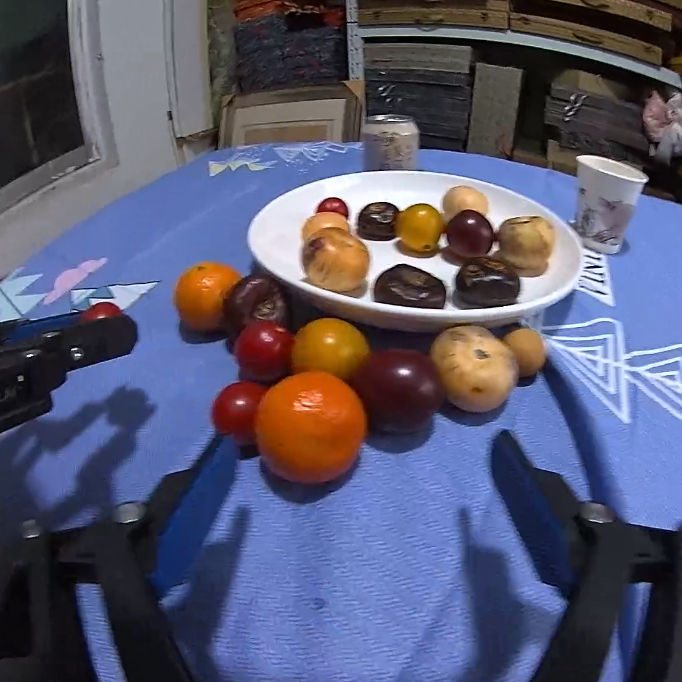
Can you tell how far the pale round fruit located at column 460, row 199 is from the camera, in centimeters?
Maybe 31.8 cm.
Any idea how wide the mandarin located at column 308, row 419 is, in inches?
About 1.7 in, judging by the image.
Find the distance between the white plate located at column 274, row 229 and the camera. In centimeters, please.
Roughly 29.4 cm from the viewpoint.
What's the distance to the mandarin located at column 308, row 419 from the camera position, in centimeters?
Close to 13.6 cm.
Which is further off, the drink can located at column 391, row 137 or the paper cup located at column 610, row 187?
The drink can, it's more distant.
